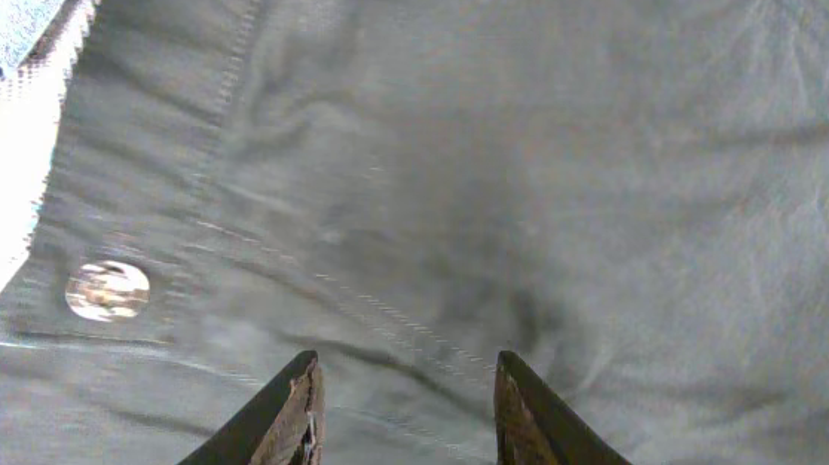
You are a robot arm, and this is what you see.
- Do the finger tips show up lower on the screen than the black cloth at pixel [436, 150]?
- Yes
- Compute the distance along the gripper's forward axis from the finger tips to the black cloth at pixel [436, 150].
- 90 mm
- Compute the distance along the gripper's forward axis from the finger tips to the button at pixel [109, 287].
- 39 mm
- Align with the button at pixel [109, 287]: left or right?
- Left
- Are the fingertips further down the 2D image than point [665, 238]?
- Yes
